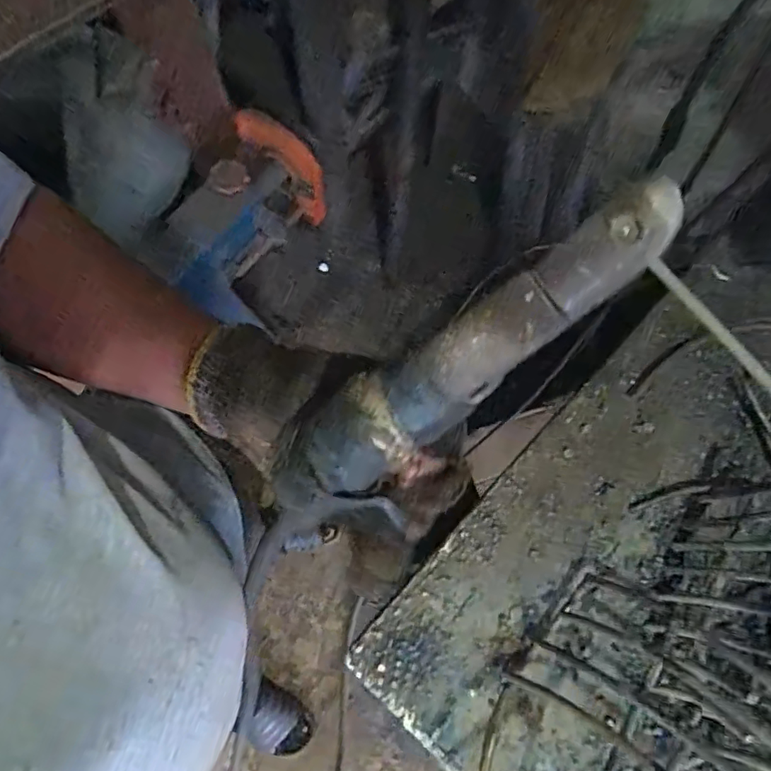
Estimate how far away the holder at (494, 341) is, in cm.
20.0
